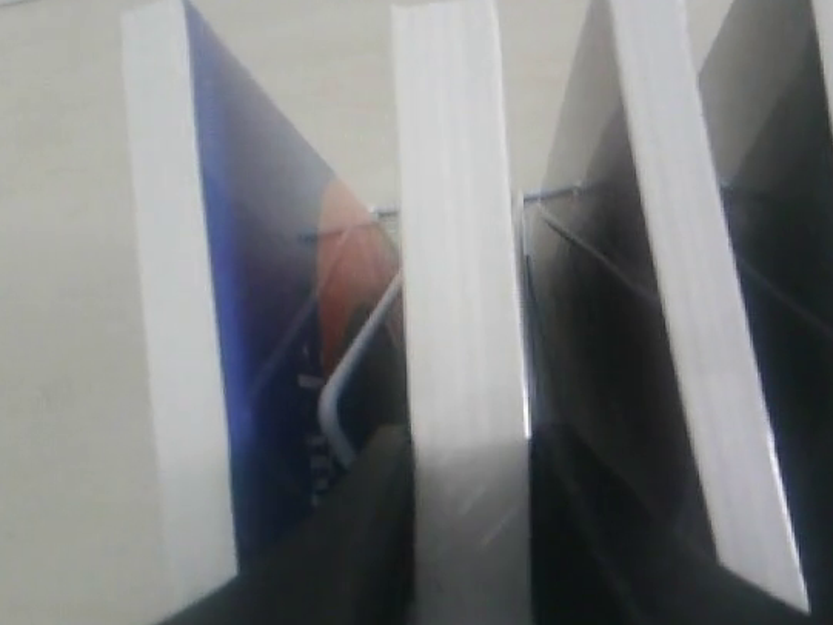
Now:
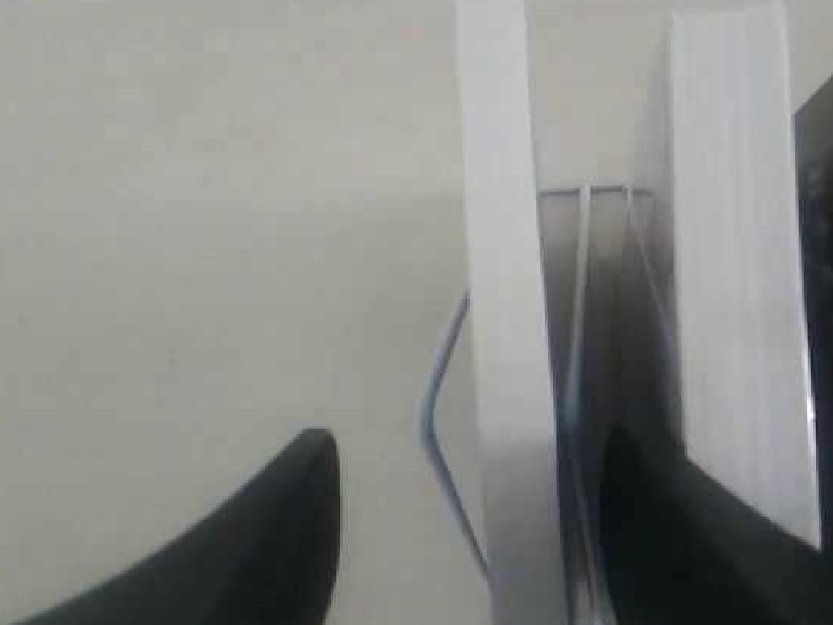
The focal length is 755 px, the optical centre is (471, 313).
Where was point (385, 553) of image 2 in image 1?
hidden
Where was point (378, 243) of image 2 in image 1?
hidden
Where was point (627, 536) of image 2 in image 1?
on the gripper
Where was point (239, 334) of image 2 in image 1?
[113, 365]
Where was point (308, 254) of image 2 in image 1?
hidden
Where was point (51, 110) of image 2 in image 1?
out of view
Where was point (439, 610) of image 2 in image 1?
out of view
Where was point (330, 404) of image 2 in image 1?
hidden
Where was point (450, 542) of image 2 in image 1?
hidden
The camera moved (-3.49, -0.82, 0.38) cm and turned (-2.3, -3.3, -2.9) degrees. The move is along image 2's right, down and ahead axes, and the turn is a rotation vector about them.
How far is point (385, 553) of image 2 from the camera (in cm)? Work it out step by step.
Same point in image 1: hidden, so can't triangulate
Estimated depth ~ 32.8 cm
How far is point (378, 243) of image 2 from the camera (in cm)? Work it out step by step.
Same point in image 1: hidden, so can't triangulate
Estimated depth ~ 34.8 cm
